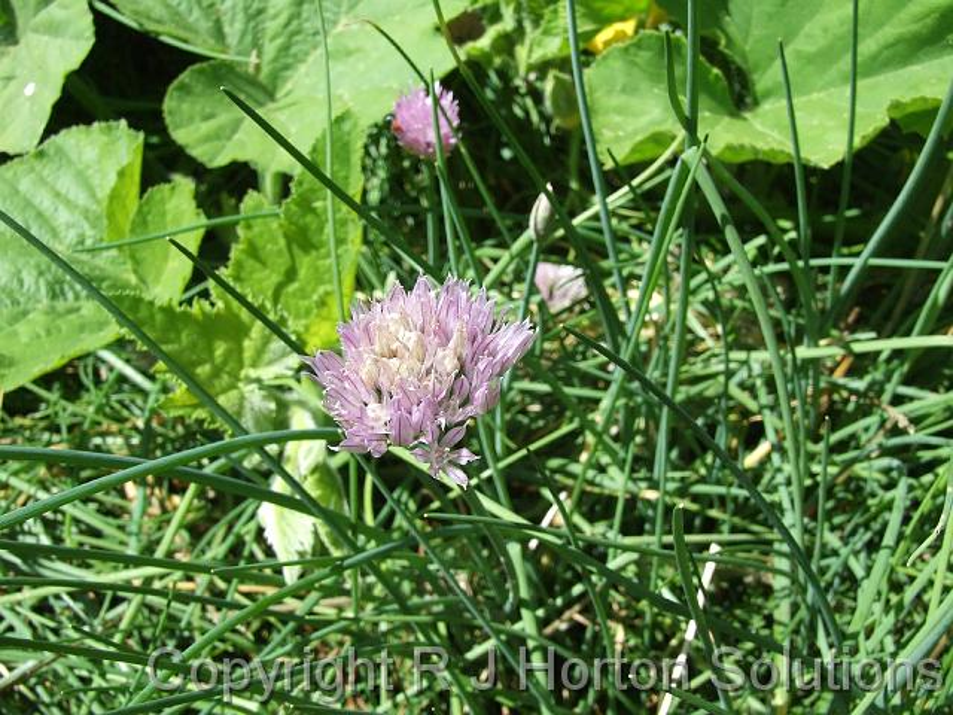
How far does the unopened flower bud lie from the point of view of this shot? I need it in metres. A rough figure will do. 0.33
